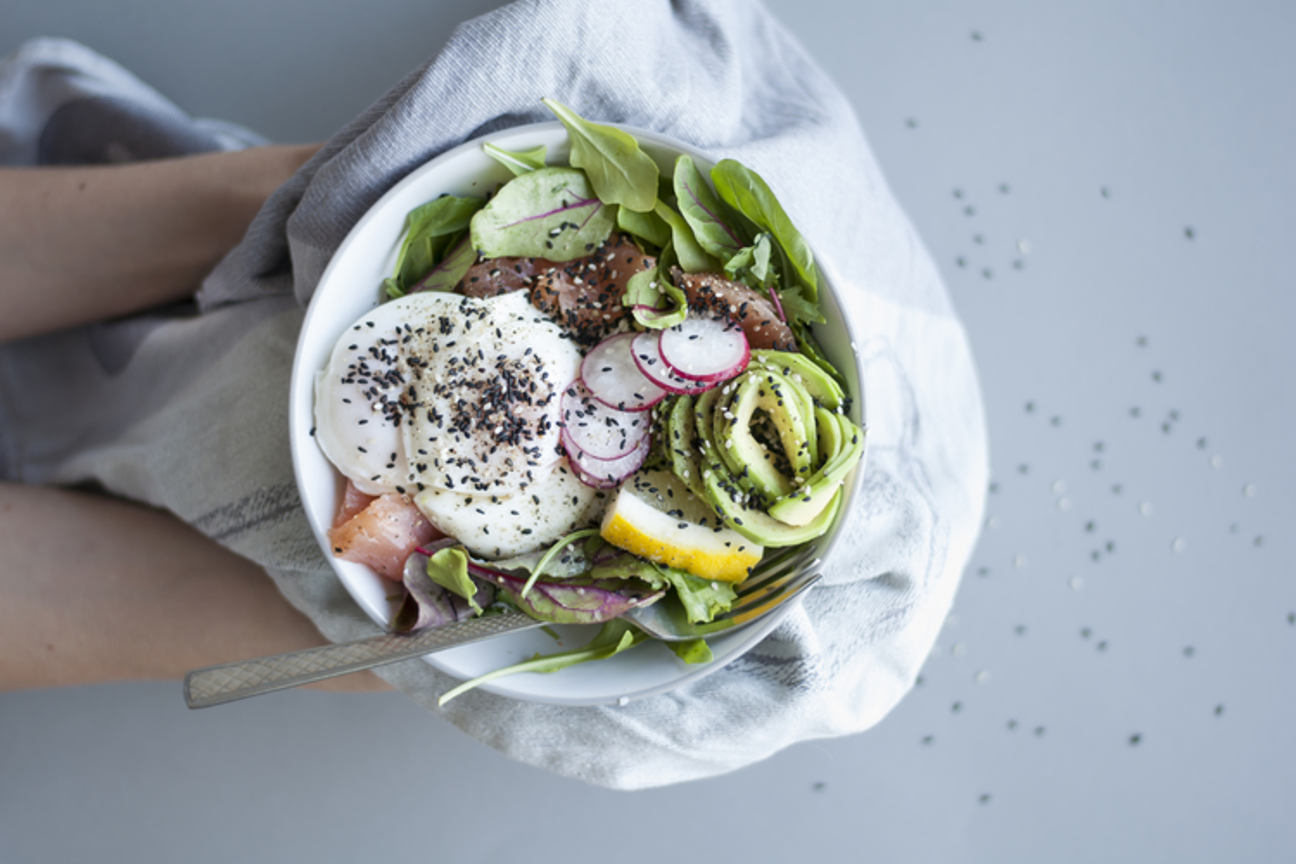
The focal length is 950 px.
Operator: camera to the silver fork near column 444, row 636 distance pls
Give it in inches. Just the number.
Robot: 11.6
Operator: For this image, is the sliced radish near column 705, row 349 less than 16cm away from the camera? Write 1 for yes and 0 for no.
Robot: 0
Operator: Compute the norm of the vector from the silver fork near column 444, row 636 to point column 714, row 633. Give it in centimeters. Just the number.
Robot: 8.4
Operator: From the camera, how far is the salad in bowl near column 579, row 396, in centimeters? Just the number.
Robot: 31.1
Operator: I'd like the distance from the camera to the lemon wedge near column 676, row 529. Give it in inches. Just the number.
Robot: 11.7
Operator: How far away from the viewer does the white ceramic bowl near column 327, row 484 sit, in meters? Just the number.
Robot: 0.309
